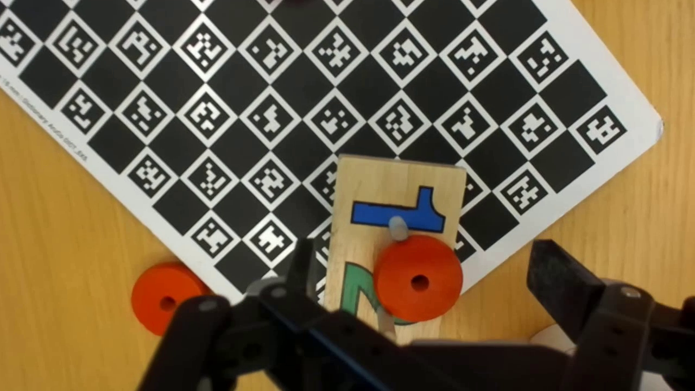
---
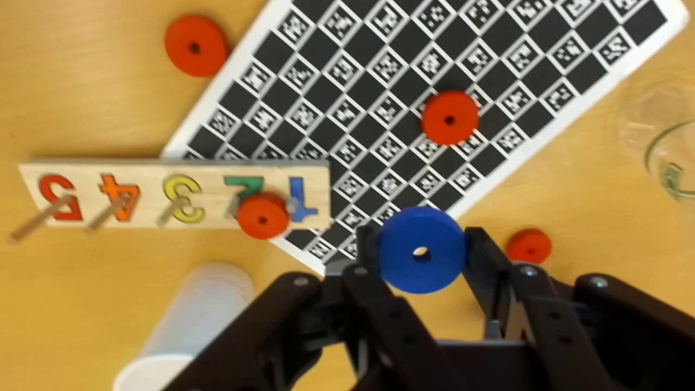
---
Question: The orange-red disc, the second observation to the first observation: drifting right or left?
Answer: right

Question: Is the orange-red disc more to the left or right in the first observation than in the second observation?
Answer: right

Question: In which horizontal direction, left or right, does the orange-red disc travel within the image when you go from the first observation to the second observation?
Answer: left

